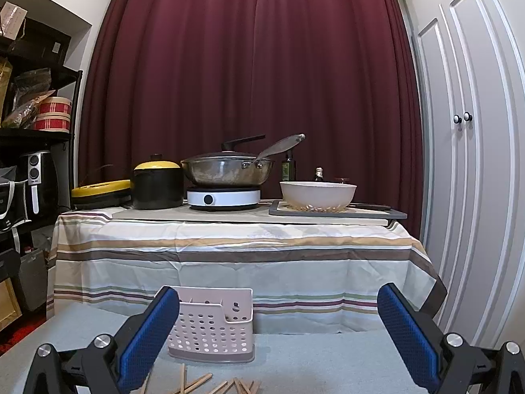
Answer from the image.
[INFO] depth reading for the yellow lid at (106, 187) (centimetres): 73.9
[INFO] depth reading for the black pot at (156, 180) (centimetres): 76.1
[INFO] depth reading for the bowl (centimetres): 65.3
[INFO] depth reading for the striped cloth (centimetres): 60.3
